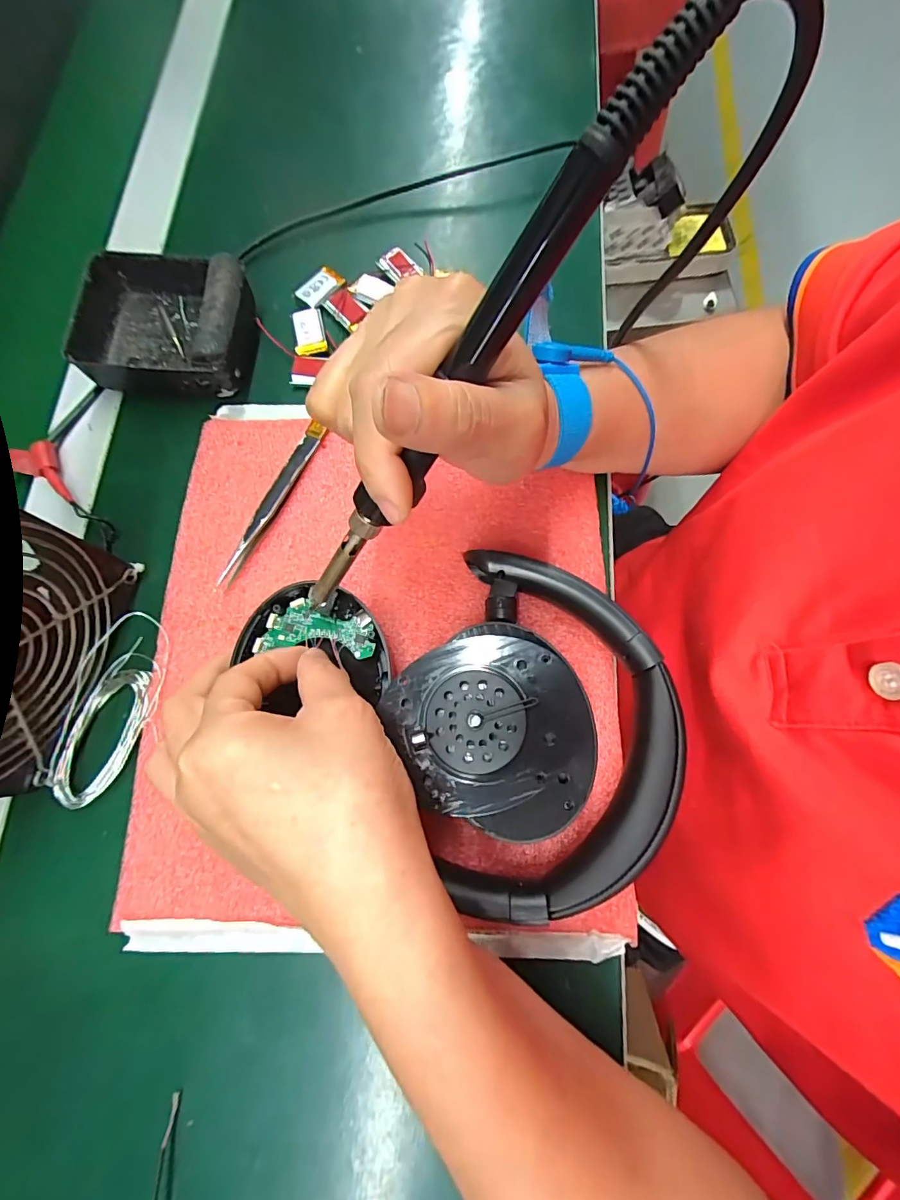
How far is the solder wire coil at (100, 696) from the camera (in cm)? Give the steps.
Edges: (142, 612), (71, 811)
True size ~ 10.4 cm
Size in pixels = sqrt((142 - 71)**2 + (811 - 612)**2) = 211 px
Focal length ~ 480 px
Distance from the camera = focal length * true size / size in pixels = 480 * 10.4 / 211 = 23.7 cm
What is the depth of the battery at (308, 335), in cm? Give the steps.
Edges: (309, 308), (309, 357)
True size ~ 3.1 cm
Size in pixels = 357 - 308 = 49 px
Distance from the camera = focal length * true size / size in pixels = 480 * 3.1 / 49 = 30.4 cm
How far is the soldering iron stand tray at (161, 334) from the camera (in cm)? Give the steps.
Edges: (68, 331), (259, 331)
True size ~ 11.4 cm
Size in pixels = 259 - 68 = 191 px
Distance from the camera = focal length * true size / size in pixels = 480 * 11.4 / 191 = 28.6 cm
